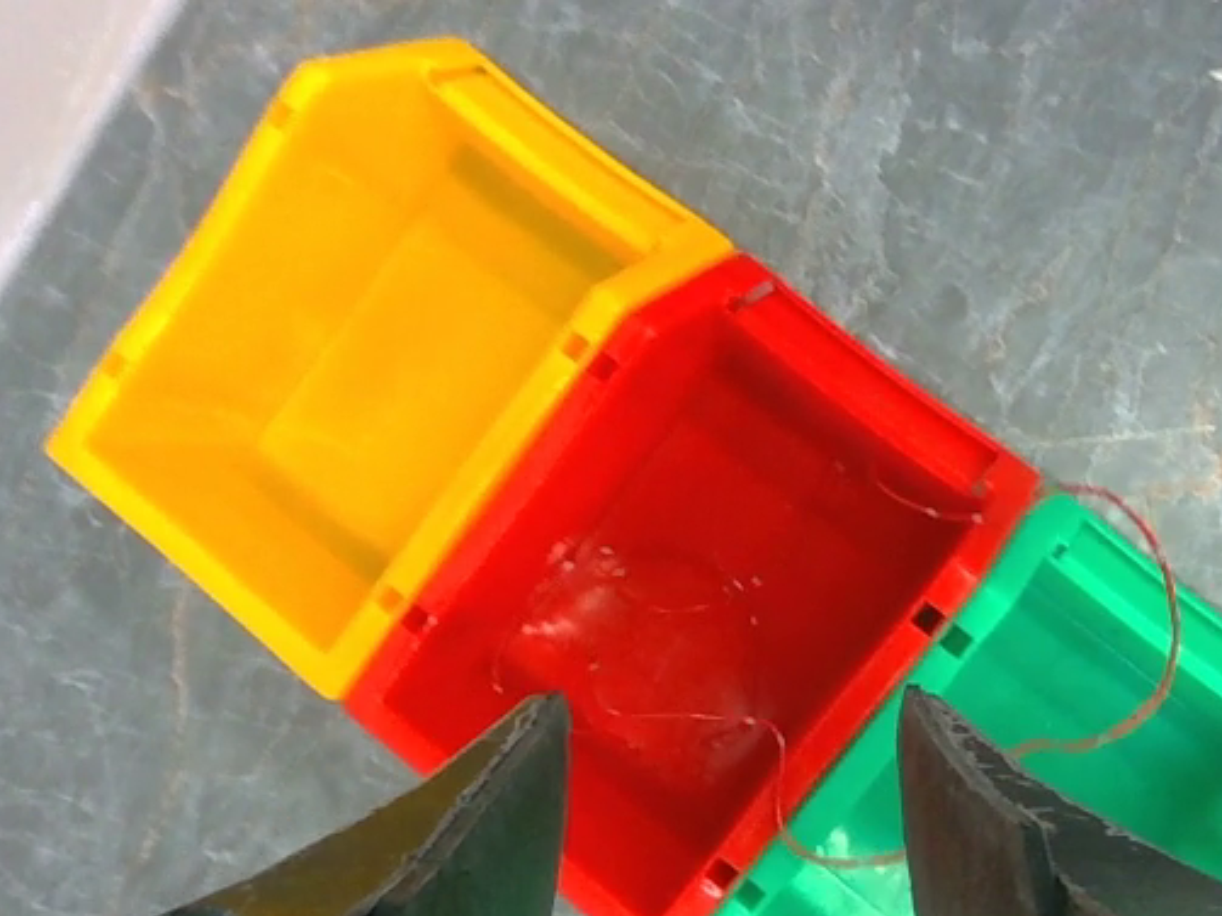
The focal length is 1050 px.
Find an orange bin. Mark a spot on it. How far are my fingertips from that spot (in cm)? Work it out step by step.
Where the fingertips would meet: pixel (729, 722), depth ≈ 14.9 cm
Orange bin: pixel (423, 253), depth ≈ 37.1 cm
Forward = object depth − fingertip depth = 37.1 − 14.9 = 22.2 cm
Right of the fingertips ≈ -11.2 cm
Down from the fingertips ≈ -13.7 cm
Distance = √(forward² + right² + down²) = √(22.2² + (-11.2)² + (-13.7)²) = 28.4 cm
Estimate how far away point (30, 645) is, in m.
0.398
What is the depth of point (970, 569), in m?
0.278
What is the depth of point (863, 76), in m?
0.358
